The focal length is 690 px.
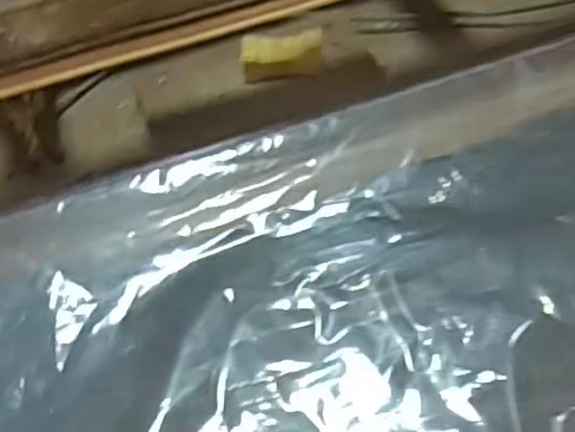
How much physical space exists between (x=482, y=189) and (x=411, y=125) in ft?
0.181

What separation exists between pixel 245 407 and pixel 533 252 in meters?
0.165

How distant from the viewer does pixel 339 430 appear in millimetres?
316

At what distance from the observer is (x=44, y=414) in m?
0.330

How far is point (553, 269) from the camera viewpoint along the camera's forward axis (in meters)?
0.348

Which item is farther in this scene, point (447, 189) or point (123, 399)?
point (447, 189)

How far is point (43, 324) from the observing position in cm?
35.7

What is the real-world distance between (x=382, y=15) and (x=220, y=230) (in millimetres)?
199

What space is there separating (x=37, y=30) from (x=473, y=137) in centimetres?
23.8

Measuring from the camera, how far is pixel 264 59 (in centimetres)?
42.5

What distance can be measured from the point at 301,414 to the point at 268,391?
0.062 ft

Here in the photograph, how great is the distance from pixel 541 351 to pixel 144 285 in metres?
0.202

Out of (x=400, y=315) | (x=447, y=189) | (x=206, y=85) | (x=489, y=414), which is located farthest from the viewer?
(x=206, y=85)

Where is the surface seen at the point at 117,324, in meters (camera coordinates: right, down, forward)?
(-0.088, 0.056, 0.359)

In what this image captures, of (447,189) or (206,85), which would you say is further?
(206,85)

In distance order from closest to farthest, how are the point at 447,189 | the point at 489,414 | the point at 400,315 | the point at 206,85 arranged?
1. the point at 489,414
2. the point at 400,315
3. the point at 447,189
4. the point at 206,85

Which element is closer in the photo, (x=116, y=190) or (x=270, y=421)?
(x=270, y=421)

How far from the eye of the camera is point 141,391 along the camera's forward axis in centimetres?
33.6

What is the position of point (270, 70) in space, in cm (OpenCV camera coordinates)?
(-1.0, -9.0, 42.8)

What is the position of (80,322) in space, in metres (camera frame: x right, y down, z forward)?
(-0.106, 0.055, 0.357)

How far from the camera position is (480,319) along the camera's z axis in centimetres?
33.7

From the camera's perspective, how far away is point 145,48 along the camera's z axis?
342 millimetres

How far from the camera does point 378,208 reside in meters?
0.381
